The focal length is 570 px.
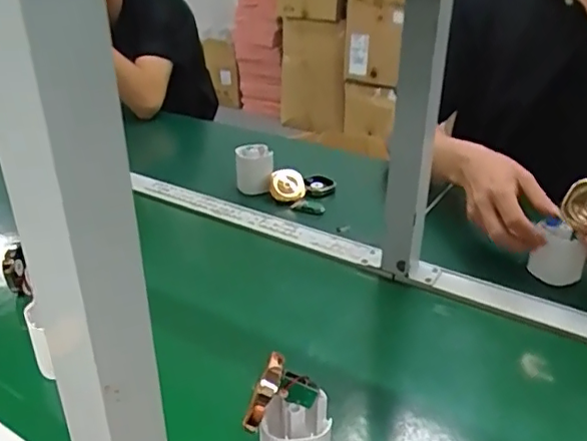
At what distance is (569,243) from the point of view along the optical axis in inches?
26.60

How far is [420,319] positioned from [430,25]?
31.2 cm

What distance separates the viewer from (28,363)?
26.10 inches

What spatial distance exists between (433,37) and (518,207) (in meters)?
0.242

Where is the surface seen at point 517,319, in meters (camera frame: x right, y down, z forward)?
(0.252, 0.111, 0.636)

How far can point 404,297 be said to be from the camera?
0.682 metres

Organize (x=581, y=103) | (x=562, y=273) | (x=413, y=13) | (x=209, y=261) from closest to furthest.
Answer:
(x=413, y=13) < (x=562, y=273) < (x=209, y=261) < (x=581, y=103)

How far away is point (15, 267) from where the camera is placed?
68.3cm

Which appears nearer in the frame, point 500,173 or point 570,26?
point 500,173

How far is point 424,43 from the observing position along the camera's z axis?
1.868 ft

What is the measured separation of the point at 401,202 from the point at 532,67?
1.138ft

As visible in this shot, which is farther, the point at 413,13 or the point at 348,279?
the point at 348,279

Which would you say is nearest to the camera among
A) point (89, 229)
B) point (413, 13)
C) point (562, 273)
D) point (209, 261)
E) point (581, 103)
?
point (89, 229)

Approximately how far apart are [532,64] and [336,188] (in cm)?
34.2

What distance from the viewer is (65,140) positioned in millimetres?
229

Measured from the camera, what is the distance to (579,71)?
2.706ft

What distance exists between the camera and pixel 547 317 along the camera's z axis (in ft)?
2.081

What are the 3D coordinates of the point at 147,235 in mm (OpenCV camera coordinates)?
(-204, 20, 789)

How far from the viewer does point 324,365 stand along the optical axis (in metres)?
0.573

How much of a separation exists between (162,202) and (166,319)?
293mm

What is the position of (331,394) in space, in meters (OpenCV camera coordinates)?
(0.037, 0.171, 0.556)

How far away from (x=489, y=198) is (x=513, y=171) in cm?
5.0

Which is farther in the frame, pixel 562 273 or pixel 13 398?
pixel 562 273
